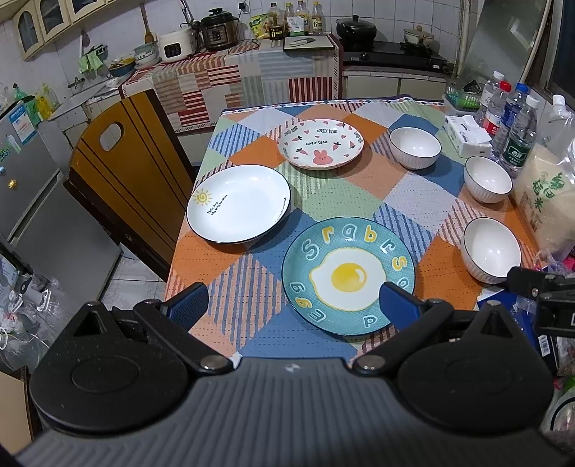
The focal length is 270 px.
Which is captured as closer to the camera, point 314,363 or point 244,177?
point 314,363

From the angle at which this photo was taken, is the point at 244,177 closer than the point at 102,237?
Yes

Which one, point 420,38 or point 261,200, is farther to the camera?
point 420,38

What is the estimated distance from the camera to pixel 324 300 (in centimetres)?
38.5

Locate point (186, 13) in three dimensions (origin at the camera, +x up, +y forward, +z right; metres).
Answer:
(1.424, 1.303, -0.710)

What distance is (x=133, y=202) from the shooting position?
60.8 centimetres

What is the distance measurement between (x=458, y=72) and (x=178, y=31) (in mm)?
1665

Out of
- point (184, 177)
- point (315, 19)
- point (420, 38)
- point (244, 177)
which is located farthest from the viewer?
point (315, 19)

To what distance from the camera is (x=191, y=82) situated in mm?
1351

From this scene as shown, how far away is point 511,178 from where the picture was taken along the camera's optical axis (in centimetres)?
42.8

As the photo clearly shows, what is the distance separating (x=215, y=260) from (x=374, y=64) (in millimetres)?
1462

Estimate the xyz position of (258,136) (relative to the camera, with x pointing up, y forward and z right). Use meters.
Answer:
(0.230, 0.688, -0.087)

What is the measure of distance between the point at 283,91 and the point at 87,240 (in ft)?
4.657

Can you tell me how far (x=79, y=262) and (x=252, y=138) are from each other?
1.216 m

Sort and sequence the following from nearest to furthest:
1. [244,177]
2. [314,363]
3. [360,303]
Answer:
[314,363] → [360,303] → [244,177]

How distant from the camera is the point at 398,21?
1.353 m

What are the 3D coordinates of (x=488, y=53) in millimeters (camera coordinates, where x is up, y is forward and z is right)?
(798, 807, 930)

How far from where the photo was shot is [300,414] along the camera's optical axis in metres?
0.044

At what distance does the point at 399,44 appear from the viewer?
4.708ft

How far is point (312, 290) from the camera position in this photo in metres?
0.396

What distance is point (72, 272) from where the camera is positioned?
3.455ft

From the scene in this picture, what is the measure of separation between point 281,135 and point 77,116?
1824 mm

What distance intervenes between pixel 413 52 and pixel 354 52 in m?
0.417
